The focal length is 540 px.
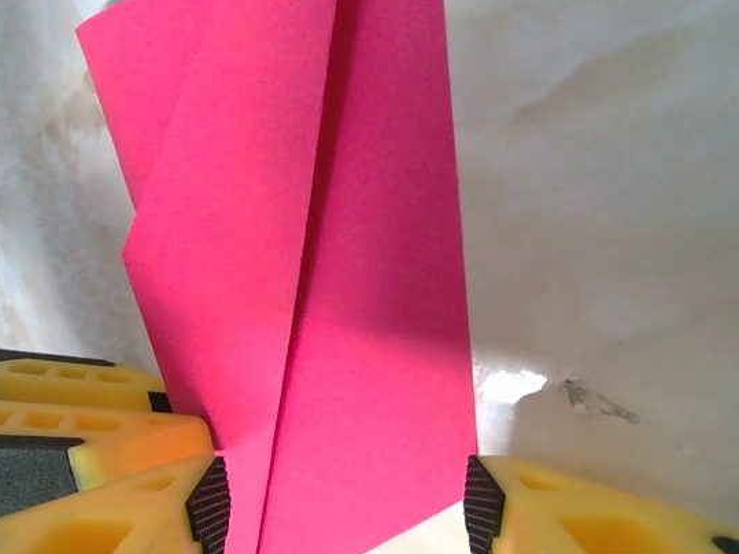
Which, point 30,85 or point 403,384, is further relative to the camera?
point 30,85

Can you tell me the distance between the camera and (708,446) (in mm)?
77

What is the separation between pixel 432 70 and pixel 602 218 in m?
0.03

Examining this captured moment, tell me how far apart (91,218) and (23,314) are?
10.7 centimetres

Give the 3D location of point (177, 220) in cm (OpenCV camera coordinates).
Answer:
(-4.5, -1.3, 12.5)

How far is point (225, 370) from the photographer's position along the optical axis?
0.14 m

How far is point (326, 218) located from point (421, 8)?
41 millimetres

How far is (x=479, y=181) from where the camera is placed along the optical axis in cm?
8.5

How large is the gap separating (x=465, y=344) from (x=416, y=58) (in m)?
0.05

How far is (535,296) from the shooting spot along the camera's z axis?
0.282 ft

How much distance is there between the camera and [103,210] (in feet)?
0.53

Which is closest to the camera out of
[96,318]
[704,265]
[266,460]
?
[704,265]

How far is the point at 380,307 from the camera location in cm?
10.5

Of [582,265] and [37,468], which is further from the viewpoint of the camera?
[37,468]

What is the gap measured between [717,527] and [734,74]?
54 mm

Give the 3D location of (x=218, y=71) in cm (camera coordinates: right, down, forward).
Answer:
(-3.0, -4.1, 10.5)

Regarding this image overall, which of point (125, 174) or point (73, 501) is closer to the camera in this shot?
point (73, 501)

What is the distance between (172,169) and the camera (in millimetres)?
122

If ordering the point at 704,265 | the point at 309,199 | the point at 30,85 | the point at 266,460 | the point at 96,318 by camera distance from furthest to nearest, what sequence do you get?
the point at 96,318, the point at 30,85, the point at 266,460, the point at 309,199, the point at 704,265

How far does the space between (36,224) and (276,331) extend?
5.35 inches

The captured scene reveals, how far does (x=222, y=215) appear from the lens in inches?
4.63

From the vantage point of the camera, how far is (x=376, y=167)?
9.5 centimetres

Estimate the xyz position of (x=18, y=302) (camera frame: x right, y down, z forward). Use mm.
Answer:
(-162, 12, 240)
